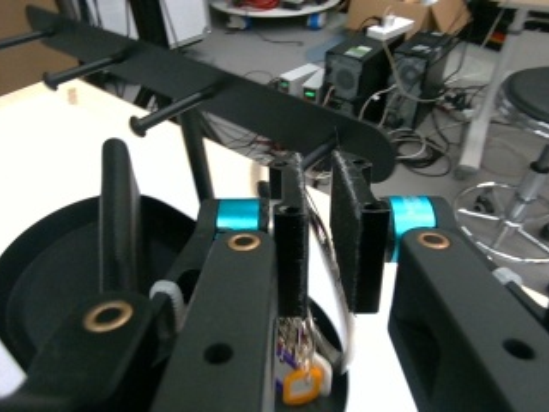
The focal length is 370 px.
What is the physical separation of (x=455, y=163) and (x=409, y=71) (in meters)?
0.415

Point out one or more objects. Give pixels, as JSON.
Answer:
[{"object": "coloured tag", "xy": [301, 381]}, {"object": "thin metal key ring", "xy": [340, 297]}]

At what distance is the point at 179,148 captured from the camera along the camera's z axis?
0.463 meters

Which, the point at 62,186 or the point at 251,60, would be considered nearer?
the point at 62,186

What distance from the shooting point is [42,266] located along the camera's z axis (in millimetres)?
329

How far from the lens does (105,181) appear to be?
26.9 centimetres

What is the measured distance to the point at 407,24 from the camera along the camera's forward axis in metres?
1.558

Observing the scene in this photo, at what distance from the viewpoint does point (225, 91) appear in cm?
16.8

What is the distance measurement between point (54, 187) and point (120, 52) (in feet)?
0.888

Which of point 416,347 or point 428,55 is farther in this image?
point 428,55

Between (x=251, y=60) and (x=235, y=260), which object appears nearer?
(x=235, y=260)

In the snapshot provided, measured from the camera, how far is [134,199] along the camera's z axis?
0.273m

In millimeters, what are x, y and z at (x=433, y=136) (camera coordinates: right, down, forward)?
(699, -306, 1613)

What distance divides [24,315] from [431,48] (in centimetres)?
160.9

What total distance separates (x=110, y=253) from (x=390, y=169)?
167 millimetres

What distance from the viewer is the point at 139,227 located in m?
0.269

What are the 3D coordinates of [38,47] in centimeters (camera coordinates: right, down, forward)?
(-104.4, -70.5, 167.5)

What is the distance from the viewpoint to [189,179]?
16.36 inches
